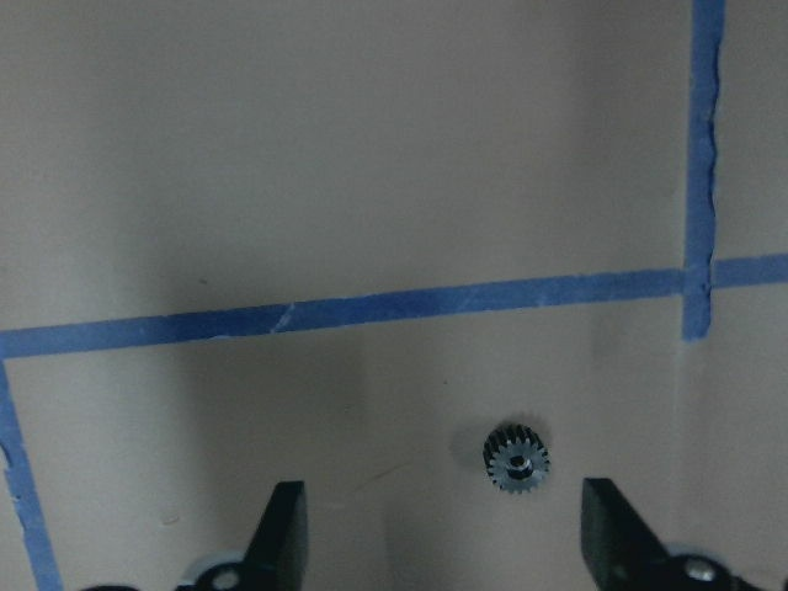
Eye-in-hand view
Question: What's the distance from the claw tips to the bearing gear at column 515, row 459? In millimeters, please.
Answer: 49

